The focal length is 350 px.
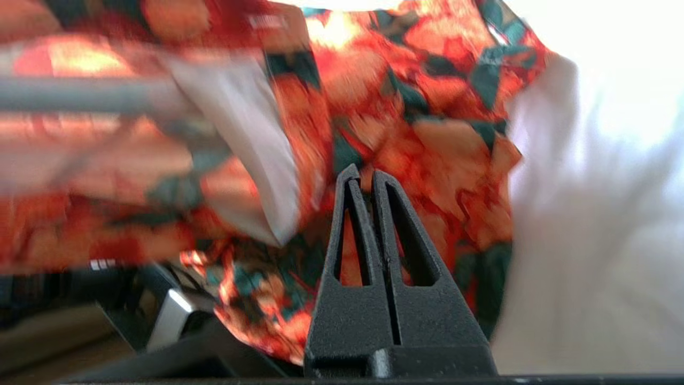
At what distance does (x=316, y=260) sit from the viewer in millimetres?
387

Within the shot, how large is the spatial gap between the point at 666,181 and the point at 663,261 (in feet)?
0.174

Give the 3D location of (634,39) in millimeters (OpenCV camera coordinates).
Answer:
(191, -102, 223)

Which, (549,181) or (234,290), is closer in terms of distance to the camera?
(549,181)

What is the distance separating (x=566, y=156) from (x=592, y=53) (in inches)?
2.85

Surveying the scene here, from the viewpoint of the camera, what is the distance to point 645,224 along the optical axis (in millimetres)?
228

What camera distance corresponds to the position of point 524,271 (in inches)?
10.63

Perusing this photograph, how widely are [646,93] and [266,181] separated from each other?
0.249 meters

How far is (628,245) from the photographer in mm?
234

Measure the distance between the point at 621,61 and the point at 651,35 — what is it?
1.9 centimetres

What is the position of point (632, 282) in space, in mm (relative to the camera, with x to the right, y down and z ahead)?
(198, 60, 233)

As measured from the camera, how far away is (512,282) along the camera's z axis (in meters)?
0.275

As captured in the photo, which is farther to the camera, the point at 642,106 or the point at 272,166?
the point at 642,106

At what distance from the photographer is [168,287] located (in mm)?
564

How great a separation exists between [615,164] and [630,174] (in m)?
0.010

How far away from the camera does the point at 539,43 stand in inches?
10.07

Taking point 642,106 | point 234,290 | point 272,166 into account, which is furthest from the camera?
point 234,290

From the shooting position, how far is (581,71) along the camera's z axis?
0.242m

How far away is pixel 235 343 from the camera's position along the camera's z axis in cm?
48.1

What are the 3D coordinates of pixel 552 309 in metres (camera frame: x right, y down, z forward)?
(0.160, 0.088, 0.260)

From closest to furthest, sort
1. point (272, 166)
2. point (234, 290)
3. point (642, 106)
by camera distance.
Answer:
point (272, 166), point (642, 106), point (234, 290)

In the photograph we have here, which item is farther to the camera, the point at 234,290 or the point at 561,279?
the point at 234,290

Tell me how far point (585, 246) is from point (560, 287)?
0.036m
